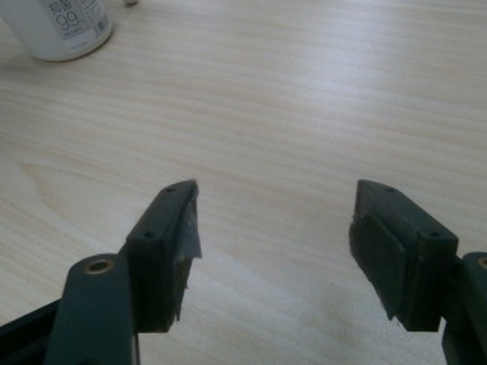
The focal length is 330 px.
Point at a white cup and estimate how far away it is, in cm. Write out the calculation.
Location: (61, 28)
Edges: (12, 30), (110, 30)
Size in the image = 110 - 12 = 98 px
Physical size ~ 6.9 cm
Depth = focal length * physical size / size in the image = 330 * 6.9 / 98 = 23.2 cm
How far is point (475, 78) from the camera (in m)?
0.195
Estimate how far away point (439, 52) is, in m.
0.212
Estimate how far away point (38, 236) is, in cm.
16.5
